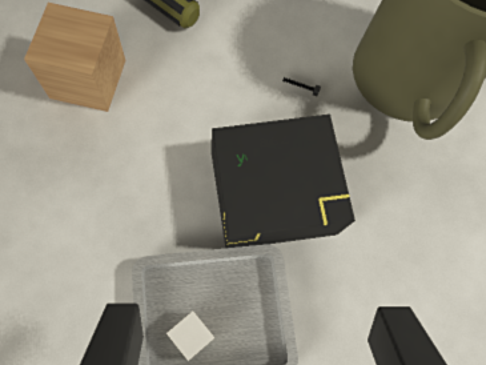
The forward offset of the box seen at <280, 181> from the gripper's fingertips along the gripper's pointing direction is 14.4cm.
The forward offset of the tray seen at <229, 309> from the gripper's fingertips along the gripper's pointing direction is 10.9cm.
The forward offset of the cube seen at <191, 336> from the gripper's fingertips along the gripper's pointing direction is 8.4cm.
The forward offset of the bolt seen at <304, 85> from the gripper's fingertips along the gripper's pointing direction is 23.1cm.
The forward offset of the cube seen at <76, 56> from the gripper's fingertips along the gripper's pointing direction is 19.7cm.
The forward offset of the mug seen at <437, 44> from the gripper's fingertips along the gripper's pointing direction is 17.4cm.
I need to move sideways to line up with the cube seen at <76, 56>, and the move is 10.0cm to the left.
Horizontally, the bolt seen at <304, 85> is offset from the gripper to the right.
